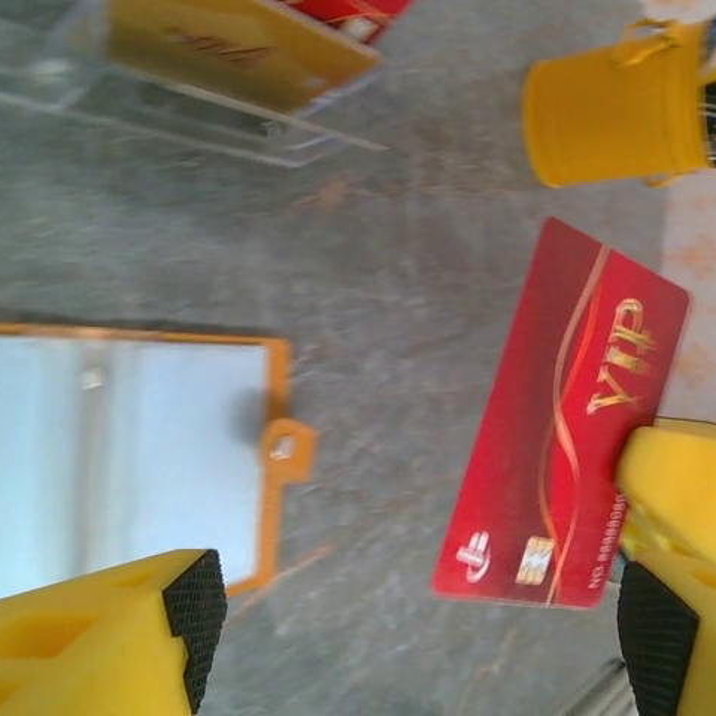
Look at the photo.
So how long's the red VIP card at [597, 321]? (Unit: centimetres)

roughly 8.4 centimetres

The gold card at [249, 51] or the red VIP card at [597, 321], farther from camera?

the gold card

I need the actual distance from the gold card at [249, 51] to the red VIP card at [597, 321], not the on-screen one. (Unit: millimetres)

roughly 144 millimetres

